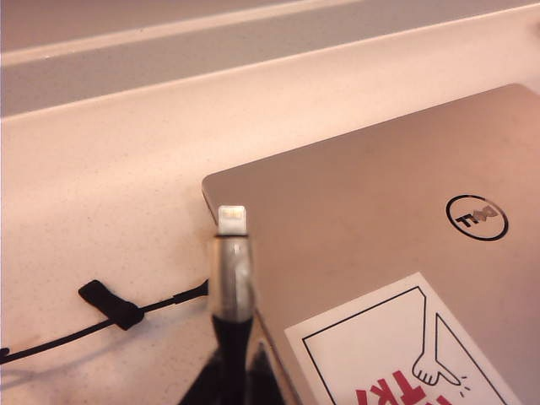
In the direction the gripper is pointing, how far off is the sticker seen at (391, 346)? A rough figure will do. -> Around 8 cm
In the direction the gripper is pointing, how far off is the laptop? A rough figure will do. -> Around 18 cm
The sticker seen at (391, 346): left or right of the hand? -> Right
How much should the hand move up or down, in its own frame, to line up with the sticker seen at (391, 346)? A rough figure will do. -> Down by 9 cm
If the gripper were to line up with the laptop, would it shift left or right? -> Right
